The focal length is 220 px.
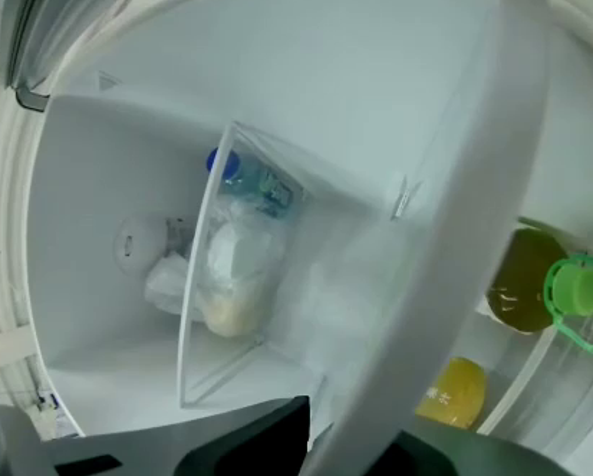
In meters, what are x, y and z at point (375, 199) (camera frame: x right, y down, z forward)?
(0.126, -0.066, 0.345)

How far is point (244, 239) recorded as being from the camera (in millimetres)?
336

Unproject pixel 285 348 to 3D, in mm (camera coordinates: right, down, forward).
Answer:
(-34, 274, 499)

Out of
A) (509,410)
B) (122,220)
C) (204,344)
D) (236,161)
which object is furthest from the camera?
(204,344)

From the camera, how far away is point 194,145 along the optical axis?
0.372 meters

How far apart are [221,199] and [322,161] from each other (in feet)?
0.503

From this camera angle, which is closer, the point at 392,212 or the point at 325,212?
the point at 392,212

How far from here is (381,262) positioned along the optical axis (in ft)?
1.408

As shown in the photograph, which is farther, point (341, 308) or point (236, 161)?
point (341, 308)

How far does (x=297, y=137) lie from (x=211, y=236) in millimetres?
182

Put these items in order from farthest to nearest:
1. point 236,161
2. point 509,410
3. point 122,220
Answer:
point 122,220 → point 236,161 → point 509,410

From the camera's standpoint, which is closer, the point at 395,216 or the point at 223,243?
the point at 223,243

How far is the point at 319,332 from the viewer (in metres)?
0.469

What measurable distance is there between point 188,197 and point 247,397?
16.60 inches

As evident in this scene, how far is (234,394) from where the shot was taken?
0.330 meters

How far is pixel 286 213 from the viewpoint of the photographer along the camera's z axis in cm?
45.7

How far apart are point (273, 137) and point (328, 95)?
11.8 cm

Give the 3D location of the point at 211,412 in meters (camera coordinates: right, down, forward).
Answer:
(-0.150, 0.275, 0.278)

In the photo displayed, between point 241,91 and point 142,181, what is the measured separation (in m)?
0.291

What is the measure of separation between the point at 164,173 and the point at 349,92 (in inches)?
15.02

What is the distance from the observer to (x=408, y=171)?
0.207 metres

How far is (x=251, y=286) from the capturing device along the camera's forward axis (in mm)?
401

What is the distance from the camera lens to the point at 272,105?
185mm
